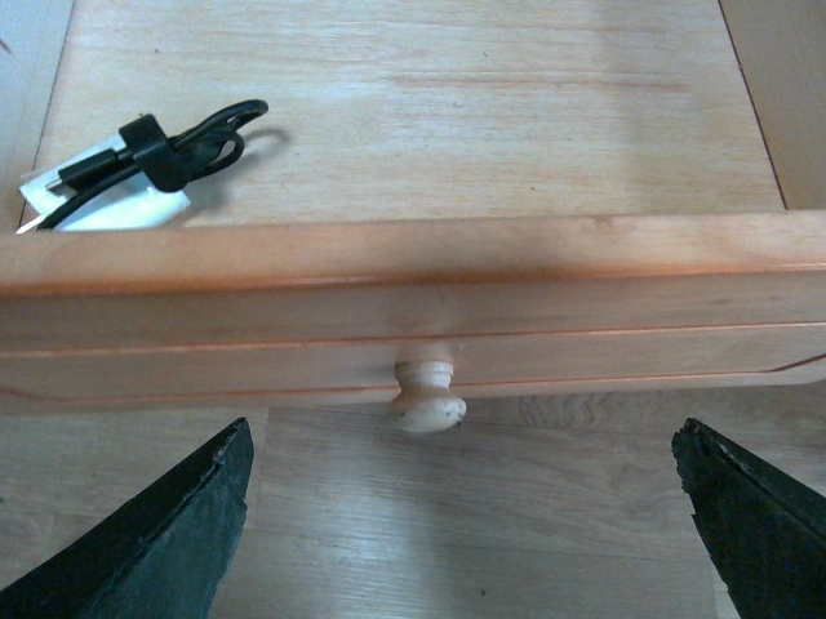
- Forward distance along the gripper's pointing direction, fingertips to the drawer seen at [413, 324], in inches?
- 1.3 in.
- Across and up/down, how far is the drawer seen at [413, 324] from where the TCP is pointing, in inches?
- 0.3 in left, 0.2 in up.
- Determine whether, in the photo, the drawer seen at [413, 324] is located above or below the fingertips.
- Above.
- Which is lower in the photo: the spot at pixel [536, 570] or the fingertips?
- The spot at pixel [536, 570].
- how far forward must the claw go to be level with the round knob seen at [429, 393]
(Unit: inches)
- 1.8 in.
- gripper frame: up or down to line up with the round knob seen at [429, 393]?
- Down.
